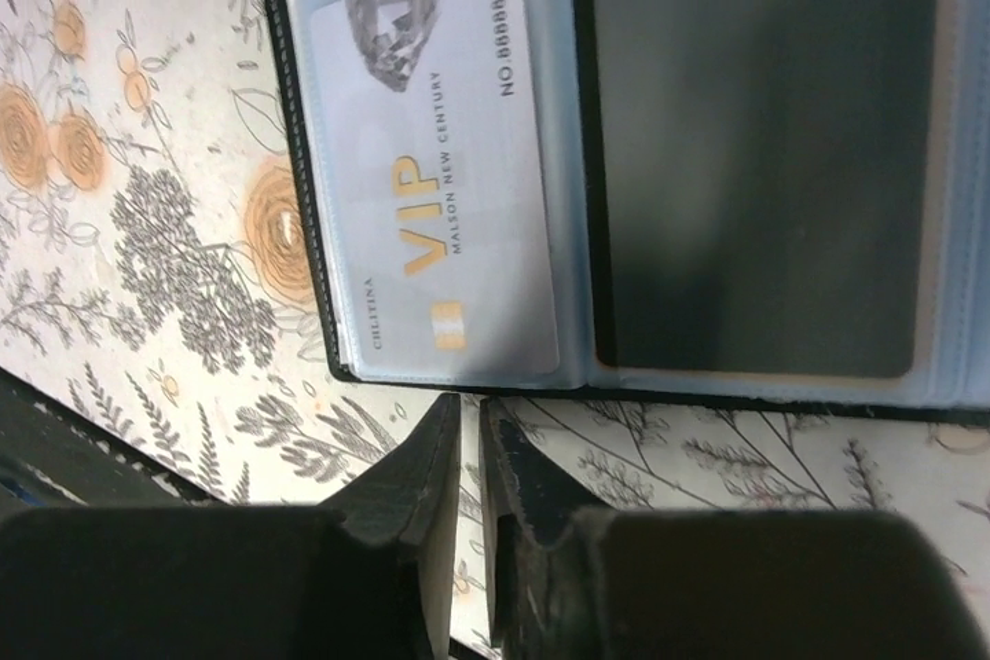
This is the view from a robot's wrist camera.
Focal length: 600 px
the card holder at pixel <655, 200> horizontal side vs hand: Right.
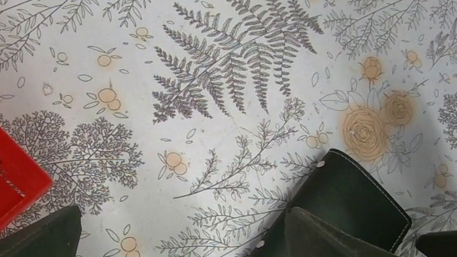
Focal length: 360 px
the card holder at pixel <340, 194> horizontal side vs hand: Right.
